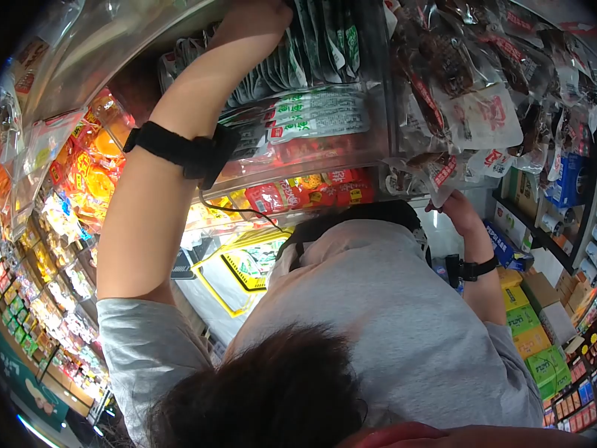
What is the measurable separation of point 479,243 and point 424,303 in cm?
24.7

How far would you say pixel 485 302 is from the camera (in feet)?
0.972

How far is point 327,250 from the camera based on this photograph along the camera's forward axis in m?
0.390

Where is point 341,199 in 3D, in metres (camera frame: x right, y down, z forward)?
(0.091, -0.052, 0.475)

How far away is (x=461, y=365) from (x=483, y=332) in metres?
0.072

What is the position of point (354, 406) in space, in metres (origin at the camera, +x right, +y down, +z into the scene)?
(0.038, 0.132, 0.124)

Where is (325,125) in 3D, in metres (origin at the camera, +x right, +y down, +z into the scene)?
(0.033, -0.128, 0.276)

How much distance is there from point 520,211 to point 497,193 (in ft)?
0.771

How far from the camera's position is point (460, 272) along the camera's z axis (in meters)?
0.361

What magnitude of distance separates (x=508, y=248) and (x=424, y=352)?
1.347 m

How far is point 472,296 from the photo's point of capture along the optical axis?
32.1cm

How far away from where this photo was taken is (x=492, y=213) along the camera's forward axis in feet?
3.712

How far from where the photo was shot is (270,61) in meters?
0.234

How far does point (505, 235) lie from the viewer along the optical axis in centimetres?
99.0

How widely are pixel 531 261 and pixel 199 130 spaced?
1.666 meters

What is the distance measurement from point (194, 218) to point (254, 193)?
230 mm

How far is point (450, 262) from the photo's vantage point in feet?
1.302

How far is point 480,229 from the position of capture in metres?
0.320
